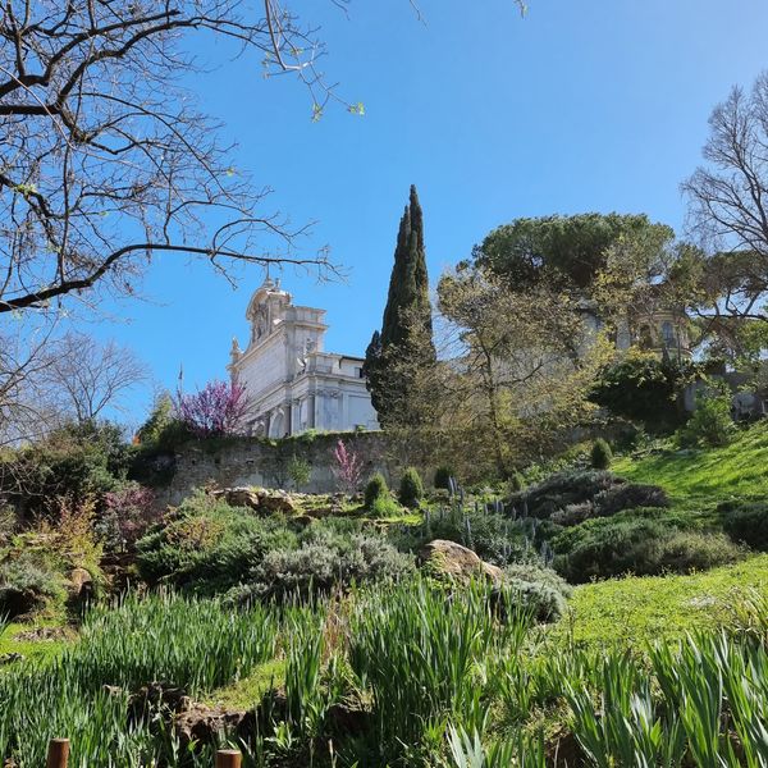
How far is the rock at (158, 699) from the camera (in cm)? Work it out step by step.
Edge pixels: (128, 706), (189, 697)
Real size ≈ 38.6 cm
Apparent size = √((189 - 128)² + (706 - 697)²) = 62 px
Focal length ≈ 750 px
Depth = focal length × real size / apparent size = 750 × 38.6 / 62 = 466.9 cm
